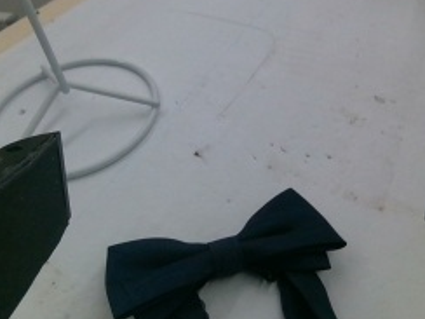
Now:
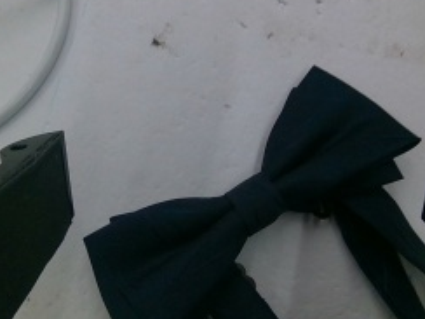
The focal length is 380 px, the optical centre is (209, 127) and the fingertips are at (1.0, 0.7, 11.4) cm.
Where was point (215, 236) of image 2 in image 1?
[191, 262]
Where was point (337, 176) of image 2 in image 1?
[282, 248]
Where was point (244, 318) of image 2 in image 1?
out of view
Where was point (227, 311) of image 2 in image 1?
out of view
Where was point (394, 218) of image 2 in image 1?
[320, 296]
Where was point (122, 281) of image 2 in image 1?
[123, 276]
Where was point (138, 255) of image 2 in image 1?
[138, 262]
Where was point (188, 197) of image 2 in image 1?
[183, 241]
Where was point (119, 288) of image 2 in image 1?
[119, 279]
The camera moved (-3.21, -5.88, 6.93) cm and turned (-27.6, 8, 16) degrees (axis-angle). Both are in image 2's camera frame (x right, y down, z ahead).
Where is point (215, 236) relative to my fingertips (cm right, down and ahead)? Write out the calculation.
Same point in image 1: (191, 262)
Lens distortion: small
Corrected for the turn = (191, 262) rotated by (27.6, -8, -16) degrees = (151, 83)
Disparity in y = 83 - 236 = -153 px
Pixels from centre = 83 - 127 = -44 px
Depth = (focal length × move down - pixels from centre × move ahead) / disparity = (380 × (-5.88) - (-44) × 6.93) / (-153) = (-2234.4 - (-304.92)) / (-153) = -1929.48 / (-153) = 12.6 cm
Right of the camera = (x - centre x) × depth / focal length = (215 - 209) × 12.6 / 380 = 0.2 cm
Down from the camera = (y - centre y) × depth / focal length = (236 - 127) × 12.6 / 380 = 3.6 cm
Offset = (right, down, depth) - fingertips = (0.2, 3.6, 12.6) - (1.0, 0.7, 11.4) = (-0.8, 2.9, 1.2) cm
Between the fingers? no
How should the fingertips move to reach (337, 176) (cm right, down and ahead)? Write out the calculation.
Same point in image 1: (282, 248)
Lens distortion: small
Corrected for the turn = (282, 248) rotated by (27.6, -8, -16) degrees = (231, 46)
Disparity in y = 46 - 176 = -130 px
Pixels from centre = 46 - 127 = -81 px
Depth = (focal length × move down - pixels from centre × move ahead) / disparity = (380 × (-5.88) - (-81) × 6.93) / (-130) = (-2234.4 - (-561.33)) / (-130) = -1673.07 / (-130) = 12.9 cm
Right of the camera = (x - centre x) × depth / focal length = (337 - 209) × 12.9 / 380 = 4.3 cm
Down from the camera = (y - centre y) × depth / focal length = (176 - 127) × 12.9 / 380 = 1.7 cm
Offset = (right, down, depth) - fingertips = (4.3, 1.7, 12.9) - (1.0, 0.7, 11.4) = (3.3, 1.0, 1.5) cm
Between the fingers? maybe
